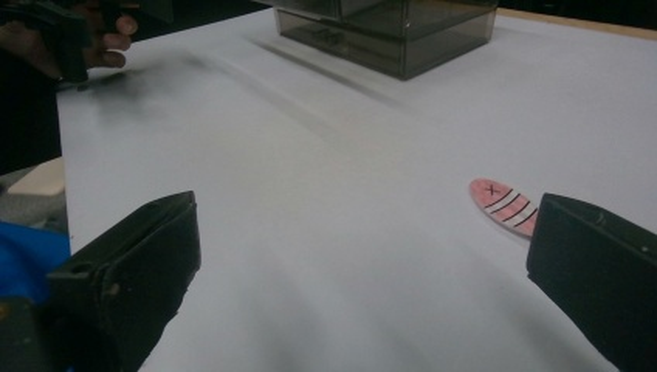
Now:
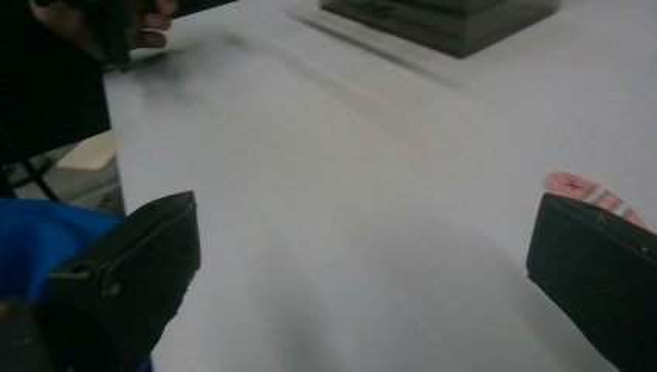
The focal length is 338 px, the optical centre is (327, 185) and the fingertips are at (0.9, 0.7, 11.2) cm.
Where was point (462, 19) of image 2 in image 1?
[402, 45]
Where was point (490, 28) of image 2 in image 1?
[429, 54]
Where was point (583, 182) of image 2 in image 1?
[499, 187]
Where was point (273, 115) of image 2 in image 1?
[228, 131]
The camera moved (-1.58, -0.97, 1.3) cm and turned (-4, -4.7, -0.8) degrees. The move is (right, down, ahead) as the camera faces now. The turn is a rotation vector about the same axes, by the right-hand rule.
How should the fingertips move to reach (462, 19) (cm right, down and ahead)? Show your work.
Same point in image 1: (402, 45)
Lens distortion: small
Corrected for the turn = (402, 45) rotated by (4, 4.7, 0.8) degrees = (437, 14)
Shift in x = 437 - 462 = -25 px
Pixels from centre = 437 - 327 = 110 px
Depth = (focal length * move right - pixels from centre * move ahead) / shift = (338 * (-1.58) - 110 * 1.3) / (-25) = (-534.04 - 143) / (-25) = -677.04 / (-25) = 27.1 cm
Right of the camera ~ 10.9 cm
Down from the camera ~ -13.5 cm
From the fingertips = (right, down, depth) - fingertips = (10.9, -13.5, 27.1) - (0.9, 0.7, 11.2) = (10.0, -14.2, 15.9) cm
Between the fingers? no
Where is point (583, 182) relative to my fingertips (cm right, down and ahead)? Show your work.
Same point in image 1: (499, 187)
Lens distortion: small
Corrected for the turn = (499, 187) rotated by (4, 4.7, 0.8) degrees = (536, 166)
Shift in x = 536 - 583 = -47 px
Pixels from centre = 536 - 327 = 209 px
Depth = (focal length * move right - pixels from centre * move ahead) / shift = (338 * (-1.58) - 209 * 1.3) / (-47) = (-534.04 - 271.7) / (-47) = -805.74 / (-47) = 17.1 cm
Right of the camera ~ 13.1 cm
Down from the camera ~ -0.1 cm
From the fingertips = (right, down, depth) - fingertips = (13.1, -0.1, 17.1) - (0.9, 0.7, 11.2) = (12.2, -0.8, 5.9) cm
Between the fingers? no
